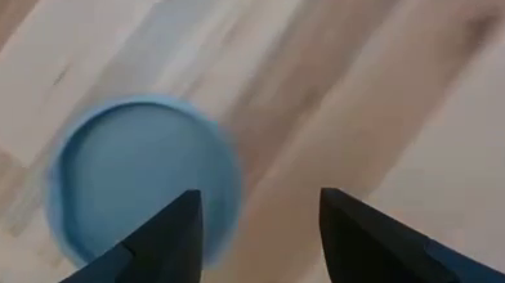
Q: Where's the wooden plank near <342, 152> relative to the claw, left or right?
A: right
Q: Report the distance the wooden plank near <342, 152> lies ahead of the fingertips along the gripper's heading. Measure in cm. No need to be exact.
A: I'd say 8 centimetres.
